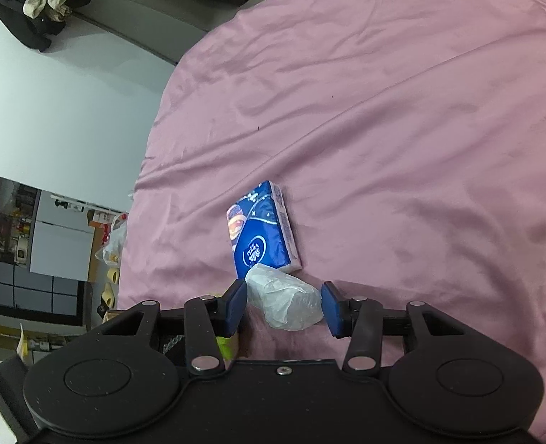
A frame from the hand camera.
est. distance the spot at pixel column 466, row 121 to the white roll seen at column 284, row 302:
0.15 metres.
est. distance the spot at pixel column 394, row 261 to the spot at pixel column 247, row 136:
0.19 metres.
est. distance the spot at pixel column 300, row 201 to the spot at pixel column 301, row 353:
0.11 metres.
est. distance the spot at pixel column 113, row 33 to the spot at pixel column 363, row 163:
1.59 metres.
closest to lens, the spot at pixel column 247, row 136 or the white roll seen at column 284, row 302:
The white roll seen at column 284, row 302.
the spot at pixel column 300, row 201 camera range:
0.20 metres.
